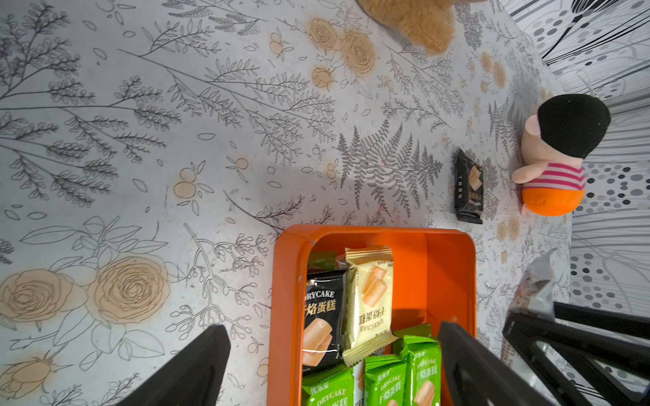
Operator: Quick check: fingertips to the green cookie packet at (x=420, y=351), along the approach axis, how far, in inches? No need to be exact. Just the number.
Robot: 3
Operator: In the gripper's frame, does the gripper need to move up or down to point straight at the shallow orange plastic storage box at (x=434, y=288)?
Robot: down
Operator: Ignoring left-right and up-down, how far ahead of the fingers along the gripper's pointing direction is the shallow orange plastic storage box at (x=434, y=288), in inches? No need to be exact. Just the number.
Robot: 5
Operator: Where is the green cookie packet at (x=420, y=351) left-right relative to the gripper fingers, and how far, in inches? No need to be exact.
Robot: right: 4
